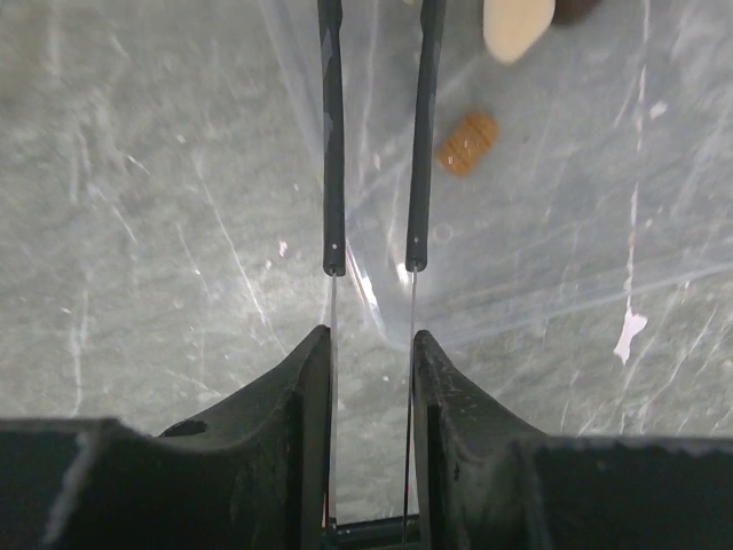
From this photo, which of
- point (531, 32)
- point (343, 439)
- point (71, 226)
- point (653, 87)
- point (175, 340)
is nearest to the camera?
point (531, 32)

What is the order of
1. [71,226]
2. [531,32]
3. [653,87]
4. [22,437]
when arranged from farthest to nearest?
1. [71,226]
2. [653,87]
3. [531,32]
4. [22,437]

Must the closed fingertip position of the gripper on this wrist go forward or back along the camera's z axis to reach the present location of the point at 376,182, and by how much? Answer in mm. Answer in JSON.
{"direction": "forward", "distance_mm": 105}

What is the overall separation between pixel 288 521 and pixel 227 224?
7.98 inches

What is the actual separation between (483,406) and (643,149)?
0.222 m

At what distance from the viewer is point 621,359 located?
0.981 ft

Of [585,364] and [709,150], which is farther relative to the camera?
[585,364]

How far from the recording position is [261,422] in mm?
79

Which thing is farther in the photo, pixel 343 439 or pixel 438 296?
pixel 343 439

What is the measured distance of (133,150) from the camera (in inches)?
9.73

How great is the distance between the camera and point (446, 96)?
0.238 m

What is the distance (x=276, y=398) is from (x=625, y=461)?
0.068 m

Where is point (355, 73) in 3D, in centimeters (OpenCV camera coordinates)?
(-0.5, -9.5, 23.4)

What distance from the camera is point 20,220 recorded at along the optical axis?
0.260 meters

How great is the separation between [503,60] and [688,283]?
0.176 meters

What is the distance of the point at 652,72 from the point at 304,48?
16.9 centimetres

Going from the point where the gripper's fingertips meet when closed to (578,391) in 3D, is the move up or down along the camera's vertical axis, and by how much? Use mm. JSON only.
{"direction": "down", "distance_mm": 56}

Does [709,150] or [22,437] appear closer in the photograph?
[22,437]

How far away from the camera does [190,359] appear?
0.965 ft

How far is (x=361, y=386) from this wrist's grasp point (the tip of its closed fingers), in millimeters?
162

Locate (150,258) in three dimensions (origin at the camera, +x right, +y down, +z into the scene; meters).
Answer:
(-0.114, -0.009, 0.269)

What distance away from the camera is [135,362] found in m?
0.295

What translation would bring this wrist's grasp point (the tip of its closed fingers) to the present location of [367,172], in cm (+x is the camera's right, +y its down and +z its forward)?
(-0.2, -7.0, 10.3)

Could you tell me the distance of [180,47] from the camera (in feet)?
0.752

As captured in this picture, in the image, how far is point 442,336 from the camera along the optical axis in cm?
29.0

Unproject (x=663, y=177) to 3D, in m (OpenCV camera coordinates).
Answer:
(0.159, -0.052, 0.254)

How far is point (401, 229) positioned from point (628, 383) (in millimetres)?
181
